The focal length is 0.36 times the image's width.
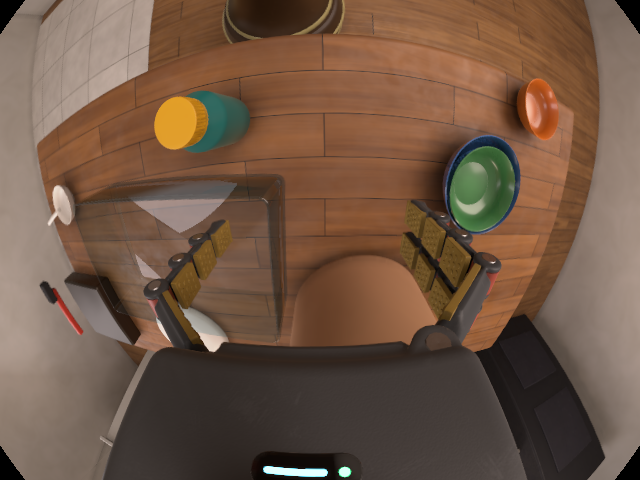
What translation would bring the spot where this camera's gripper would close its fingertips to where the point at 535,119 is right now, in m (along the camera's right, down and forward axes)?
(0.381, -0.203, 0.065)

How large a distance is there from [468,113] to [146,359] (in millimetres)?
2720

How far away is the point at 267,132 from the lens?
0.28 metres

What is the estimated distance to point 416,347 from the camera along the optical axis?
51 millimetres

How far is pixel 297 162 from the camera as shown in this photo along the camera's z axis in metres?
0.30

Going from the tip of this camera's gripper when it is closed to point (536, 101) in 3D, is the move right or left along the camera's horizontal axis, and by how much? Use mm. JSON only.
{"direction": "right", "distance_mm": 381}

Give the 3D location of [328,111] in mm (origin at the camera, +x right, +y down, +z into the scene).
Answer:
(11, -167, 265)

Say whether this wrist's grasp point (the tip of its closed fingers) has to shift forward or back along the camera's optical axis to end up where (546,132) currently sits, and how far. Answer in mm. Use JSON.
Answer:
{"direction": "forward", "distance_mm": 54}

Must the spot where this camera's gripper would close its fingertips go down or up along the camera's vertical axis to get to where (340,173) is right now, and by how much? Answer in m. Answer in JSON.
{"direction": "up", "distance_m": 0.082}

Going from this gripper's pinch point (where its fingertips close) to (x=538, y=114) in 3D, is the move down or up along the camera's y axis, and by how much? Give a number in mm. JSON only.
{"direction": "up", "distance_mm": 213}

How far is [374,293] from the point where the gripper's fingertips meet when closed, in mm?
143

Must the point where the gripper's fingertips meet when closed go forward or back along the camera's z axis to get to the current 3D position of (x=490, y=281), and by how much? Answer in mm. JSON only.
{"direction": "back", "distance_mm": 86}

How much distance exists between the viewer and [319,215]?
0.34 metres

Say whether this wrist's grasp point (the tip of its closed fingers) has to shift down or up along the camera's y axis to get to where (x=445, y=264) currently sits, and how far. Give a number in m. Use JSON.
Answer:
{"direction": "down", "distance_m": 0.022}

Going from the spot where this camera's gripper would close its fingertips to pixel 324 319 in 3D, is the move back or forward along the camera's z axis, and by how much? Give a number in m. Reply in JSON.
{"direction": "forward", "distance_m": 0.089}

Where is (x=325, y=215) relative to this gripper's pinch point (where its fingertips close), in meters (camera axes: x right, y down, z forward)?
(0.011, -0.027, 0.167)

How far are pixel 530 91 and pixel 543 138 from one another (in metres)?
0.09

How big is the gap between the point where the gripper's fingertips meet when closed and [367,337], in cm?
12.5

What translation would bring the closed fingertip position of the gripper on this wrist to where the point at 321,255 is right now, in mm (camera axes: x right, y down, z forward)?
(5, 34, 199)

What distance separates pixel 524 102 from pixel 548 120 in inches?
3.79
